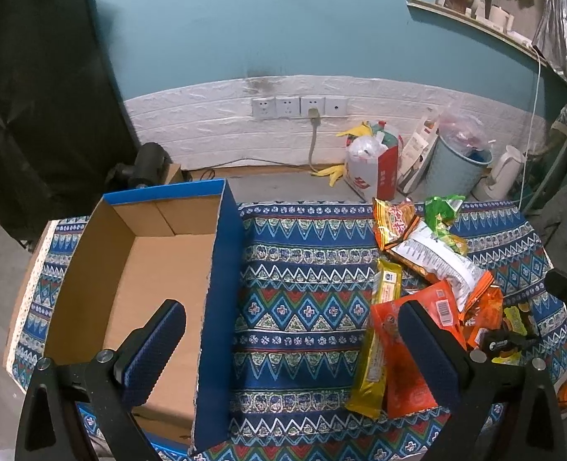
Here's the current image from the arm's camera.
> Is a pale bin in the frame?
Yes
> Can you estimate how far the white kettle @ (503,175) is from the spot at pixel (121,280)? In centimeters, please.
137.7
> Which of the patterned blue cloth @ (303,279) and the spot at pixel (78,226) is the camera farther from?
spot at pixel (78,226)
